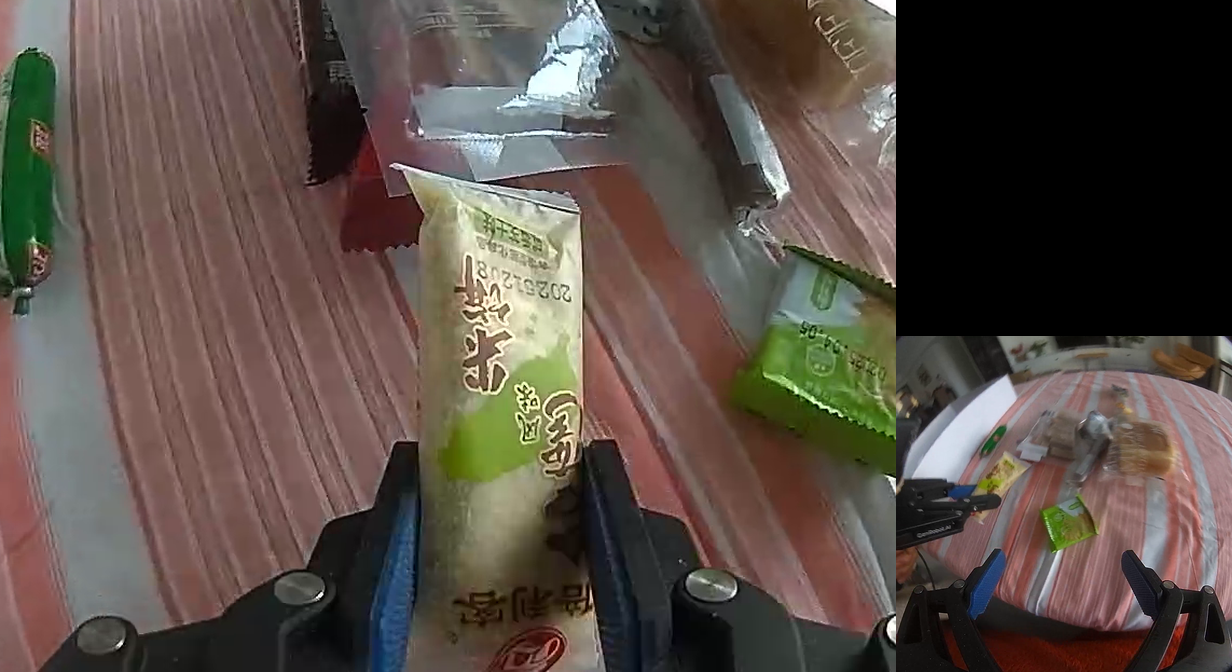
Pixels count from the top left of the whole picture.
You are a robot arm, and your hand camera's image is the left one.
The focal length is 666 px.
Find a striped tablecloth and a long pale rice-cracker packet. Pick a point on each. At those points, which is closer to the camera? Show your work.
Striped tablecloth: at (192, 306), depth ≈ 16.6 cm
Long pale rice-cracker packet: at (501, 371), depth ≈ 11.0 cm
Depths: 11.0 < 16.6
Closer to the camera: long pale rice-cracker packet
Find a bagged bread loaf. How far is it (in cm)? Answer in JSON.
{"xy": [818, 4], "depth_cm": 18.5}
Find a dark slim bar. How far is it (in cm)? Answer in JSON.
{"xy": [731, 112], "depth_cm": 18.9}
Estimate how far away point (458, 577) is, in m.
0.100
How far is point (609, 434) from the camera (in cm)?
16.0
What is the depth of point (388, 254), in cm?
17.8
